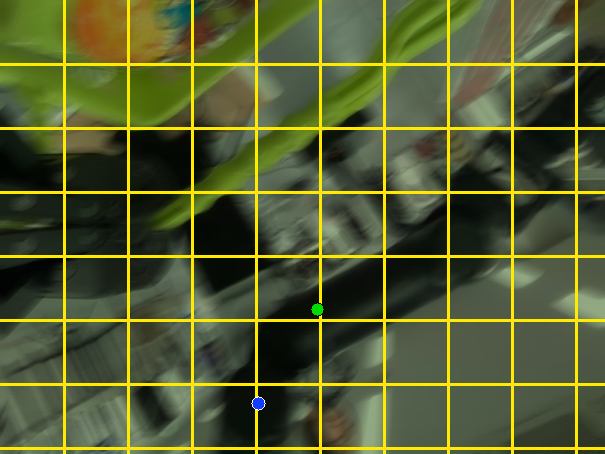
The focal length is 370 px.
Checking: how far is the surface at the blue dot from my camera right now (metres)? approx. 0.361 m
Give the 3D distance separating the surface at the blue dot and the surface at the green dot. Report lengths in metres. approx. 0.109 m
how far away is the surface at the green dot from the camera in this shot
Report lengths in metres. approx. 0.394 m
